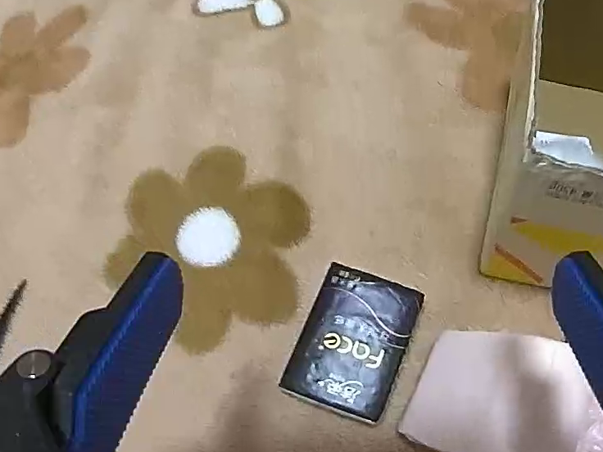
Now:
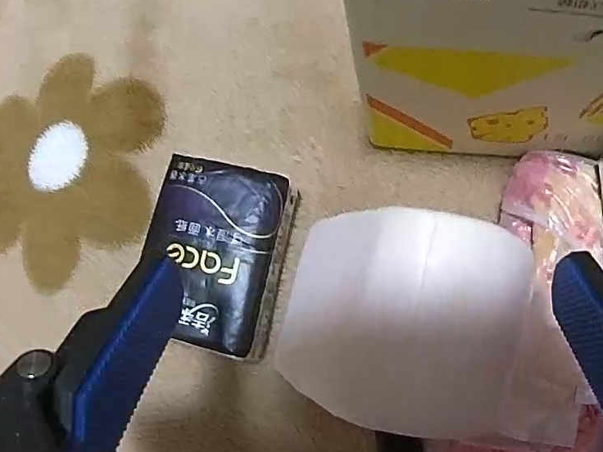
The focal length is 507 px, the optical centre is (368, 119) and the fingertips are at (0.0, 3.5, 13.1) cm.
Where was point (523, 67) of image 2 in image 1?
out of view
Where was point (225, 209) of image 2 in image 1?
[376, 312]
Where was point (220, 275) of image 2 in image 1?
[368, 361]
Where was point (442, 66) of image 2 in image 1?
[559, 237]
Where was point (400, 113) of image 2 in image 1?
[516, 259]
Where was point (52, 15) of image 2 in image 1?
[196, 99]
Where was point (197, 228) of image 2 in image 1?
[352, 324]
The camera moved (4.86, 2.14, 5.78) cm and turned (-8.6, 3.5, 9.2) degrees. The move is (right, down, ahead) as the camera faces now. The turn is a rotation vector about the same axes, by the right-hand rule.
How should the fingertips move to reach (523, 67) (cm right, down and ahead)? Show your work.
Match in image 1: out of view, so can't triangulate
Depth ≈ 13.6 cm
Right of the camera = (x - centre x) * depth / focal length = (523 - 368) * 13.6 / 507 = 4.2 cm
Down from the camera = (y - centre y) * depth / focal length = (67 - 119) * 13.6 / 507 = -1.4 cm
From the fingertips = (right, down, depth) - fingertips = (4.2, -1.4, 13.6) - (0.0, 3.5, 13.1) = (4.2, -4.9, 0.5) cm
Between the fingers? no
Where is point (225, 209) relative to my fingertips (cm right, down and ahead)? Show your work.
Match in image 1: (376, 312)
Lens distortion: small
Corrected for the turn = (376, 312) rotated by (8.6, -3.5, -9.2) degrees = (369, 228)
Parallax in x = 369 - 225 = 144 px
Pixels from centre = 369 - 368 = 1 px
Depth = (focal length * move right - pixels from centre * move ahead) / parallax = (507 * 4.86 - 1 * 5.78) / 144 = (2464.02 - 5.78) / 144 = 2458.24 / 144 = 17.1 cm
Right of the camera ≈ -5.0 cm
Down from the camera ≈ 3.1 cm
From the fingertips = (right, down, depth) - fingertips = (-5.0, 3.1, 17.1) - (0.0, 3.5, 13.1) = (-5.0, -0.4, 4.0) cm
Between the fingers? no
